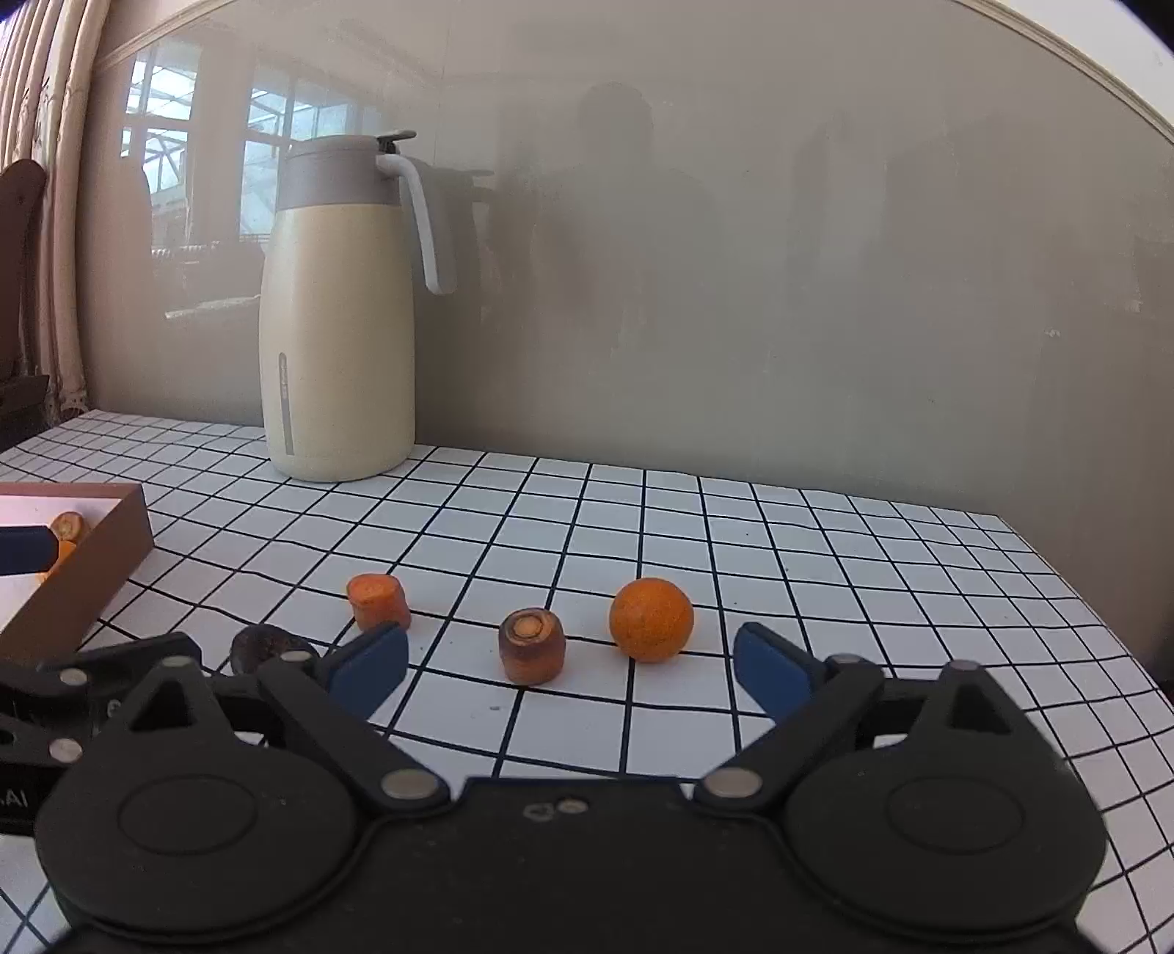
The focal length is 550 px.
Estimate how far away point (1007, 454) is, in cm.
43.6
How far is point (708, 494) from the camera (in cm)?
44.1
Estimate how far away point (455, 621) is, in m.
0.269
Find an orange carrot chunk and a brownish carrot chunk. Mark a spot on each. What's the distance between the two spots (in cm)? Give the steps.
Orange carrot chunk: at (378, 602), depth ≈ 24.4 cm
Brownish carrot chunk: at (533, 646), depth ≈ 22.2 cm
Gap in the image plane ≈ 7.6 cm
Depth gap = 24.4 - 22.2 = 2.2 cm
Total distance = √(gap in the image plane² + depth gap²) = √(7.6² + 2.2²) = 7.9 cm
